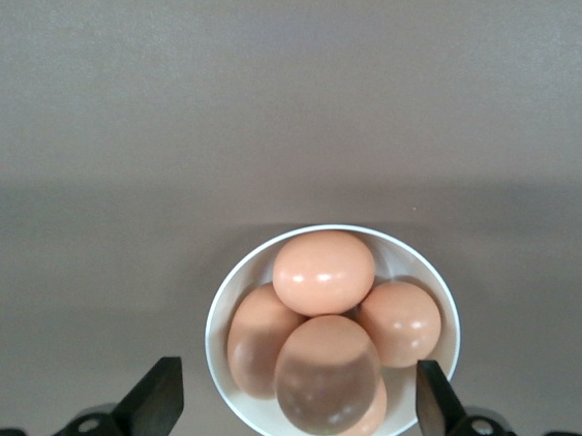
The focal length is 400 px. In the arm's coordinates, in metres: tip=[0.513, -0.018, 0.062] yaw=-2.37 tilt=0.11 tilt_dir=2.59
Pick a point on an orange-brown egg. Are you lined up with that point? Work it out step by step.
Orange-brown egg: pixel (263, 321)
Where the gripper would land: (303, 344)
Error right in the image ≈ -0.021 m
Error up in the image ≈ 0.002 m
Image right, in the arm's axes = (cos(yaw), sin(yaw)) = (cos(-2.37), sin(-2.37)) = (-0.717, -0.697)
Image up, in the arm's axes = (-sin(yaw), cos(yaw)) = (0.697, -0.717)
Move = error right × image right + error up × image up = -0.021 × (-0.717, -0.697) + 0.002 × (0.697, -0.717) = (0.016, 0.013) m
Goal = tip + move = (0.513, -0.018) + (0.016, 0.013) = (0.529, -0.005) m
Length of the move = √(0.016² + 0.013²) = 0.021 m
Lined up (within 0.02 m)? 0.021 ≥ 0.02, so no
